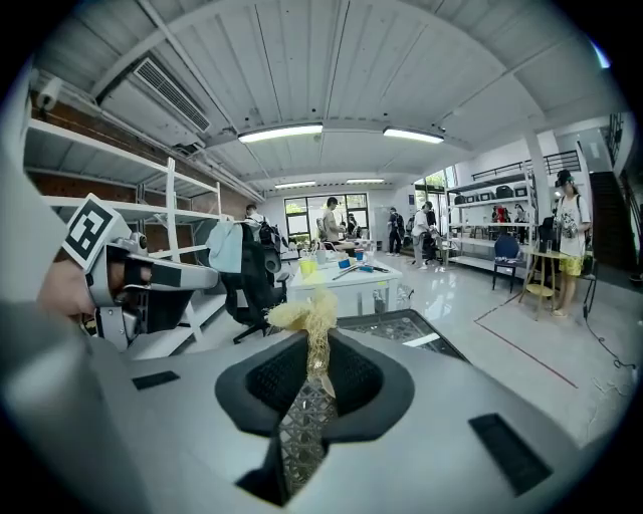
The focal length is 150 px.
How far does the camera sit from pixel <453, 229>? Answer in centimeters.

About 305.7 cm

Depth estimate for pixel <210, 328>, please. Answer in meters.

About 1.529 m

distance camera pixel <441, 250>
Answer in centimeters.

About 311.2 cm

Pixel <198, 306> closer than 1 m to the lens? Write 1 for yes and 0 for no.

0

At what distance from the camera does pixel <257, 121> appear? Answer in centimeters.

About 182.7 cm

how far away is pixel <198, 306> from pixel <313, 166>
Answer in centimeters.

About 405.6 cm

